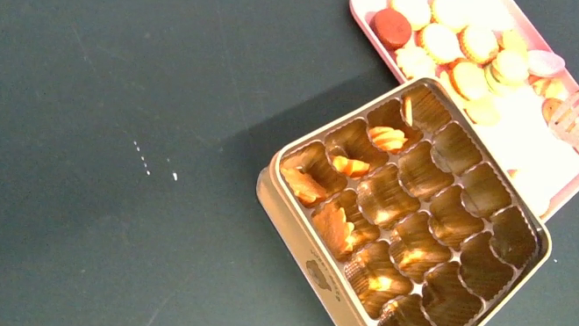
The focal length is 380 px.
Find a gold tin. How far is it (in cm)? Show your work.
Location: (418, 243)
Edges: (312, 287), (499, 168)
Size in the image = √((499 − 312)² + (287 − 168)²) = 222 px
Actual size ≈ 18.7 cm
Distance = focal length × actual size / size in the image = 380 × 18.7 / 222 = 32.0 cm
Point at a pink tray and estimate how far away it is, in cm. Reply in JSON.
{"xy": [526, 149], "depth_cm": 40.6}
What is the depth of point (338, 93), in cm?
36.6
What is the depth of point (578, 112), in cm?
40.2
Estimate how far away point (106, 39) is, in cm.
32.1
